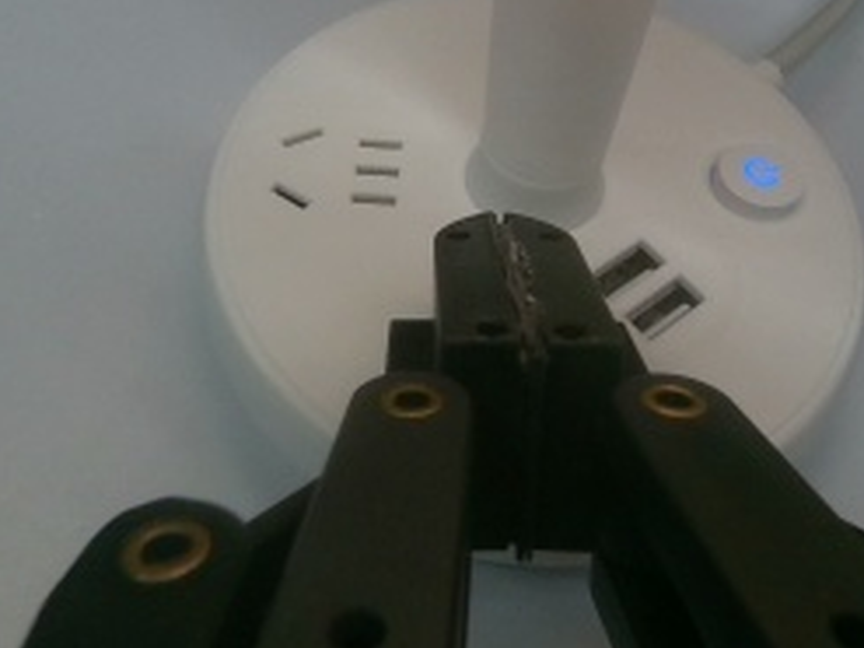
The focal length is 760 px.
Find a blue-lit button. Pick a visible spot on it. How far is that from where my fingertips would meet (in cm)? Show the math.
Where the fingertips would meet: pixel (482, 285), depth ≈ 11.2 cm
Blue-lit button: pixel (753, 169), depth ≈ 13.5 cm
Ahead = object depth - fingertip depth = 13.5 - 11.2 = 2.3 cm
Right of the fingertips ≈ 5.0 cm
Down from the fingertips ≈ -1.9 cm
Straight-line distance = √(ahead² + right² + down²) = √(2.3² + 5.0² + (-1.9)²) = 5.8 cm
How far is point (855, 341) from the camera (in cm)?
11.9
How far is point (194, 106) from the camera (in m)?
0.184
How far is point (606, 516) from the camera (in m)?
0.075
